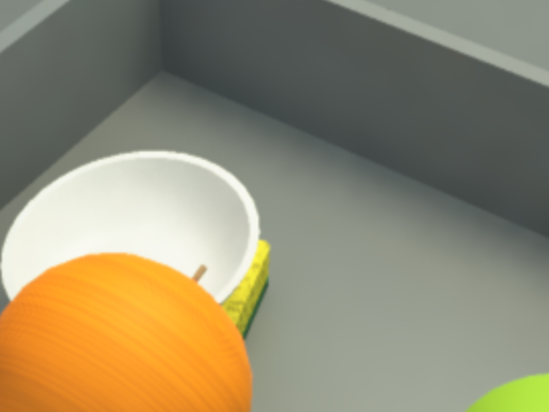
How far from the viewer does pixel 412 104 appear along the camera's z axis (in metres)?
0.541

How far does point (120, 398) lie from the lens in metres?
0.354

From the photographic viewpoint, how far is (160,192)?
496mm

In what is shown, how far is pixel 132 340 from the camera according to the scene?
0.358 meters

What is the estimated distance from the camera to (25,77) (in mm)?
524

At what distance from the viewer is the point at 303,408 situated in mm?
477
